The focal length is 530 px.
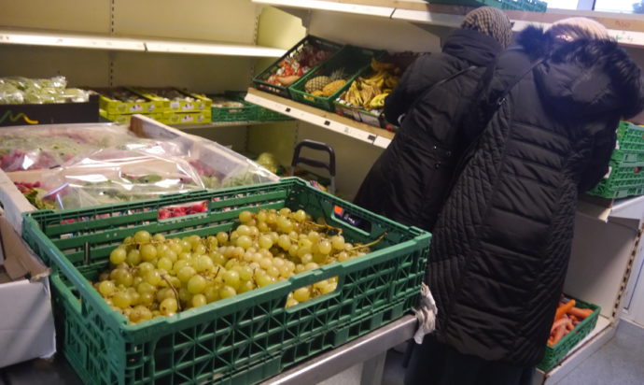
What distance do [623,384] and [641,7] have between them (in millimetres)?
2140

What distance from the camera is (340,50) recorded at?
11.2ft

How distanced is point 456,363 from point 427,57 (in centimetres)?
120

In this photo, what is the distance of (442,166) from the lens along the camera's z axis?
207 centimetres

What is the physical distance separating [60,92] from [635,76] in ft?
7.35

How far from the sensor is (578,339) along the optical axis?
101 inches

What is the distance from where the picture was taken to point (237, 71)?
14.1 feet

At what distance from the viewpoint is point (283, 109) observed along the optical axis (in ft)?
10.4

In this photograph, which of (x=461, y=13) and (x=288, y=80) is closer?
(x=461, y=13)

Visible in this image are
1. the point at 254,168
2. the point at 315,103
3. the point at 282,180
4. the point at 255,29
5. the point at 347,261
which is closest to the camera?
the point at 347,261

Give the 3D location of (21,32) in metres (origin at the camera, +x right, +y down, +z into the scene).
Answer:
(-1.50, -0.80, 2.67)

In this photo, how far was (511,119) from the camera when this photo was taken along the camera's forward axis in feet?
6.02

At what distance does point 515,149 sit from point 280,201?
879 millimetres

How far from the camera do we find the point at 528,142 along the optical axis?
182cm

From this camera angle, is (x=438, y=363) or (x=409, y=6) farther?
(x=409, y=6)

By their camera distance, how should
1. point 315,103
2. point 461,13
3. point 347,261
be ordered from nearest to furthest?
point 347,261 → point 461,13 → point 315,103

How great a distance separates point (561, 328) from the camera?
8.21 ft

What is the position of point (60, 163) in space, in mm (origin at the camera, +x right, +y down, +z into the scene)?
(-809, -88, 1650)

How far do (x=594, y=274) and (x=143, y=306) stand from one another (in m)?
2.56

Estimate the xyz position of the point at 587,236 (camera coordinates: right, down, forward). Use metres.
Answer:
(1.39, 0.23, 2.80)

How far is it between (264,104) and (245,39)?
116cm

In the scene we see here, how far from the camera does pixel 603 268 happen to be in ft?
9.06

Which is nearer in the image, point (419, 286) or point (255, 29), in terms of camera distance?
point (419, 286)
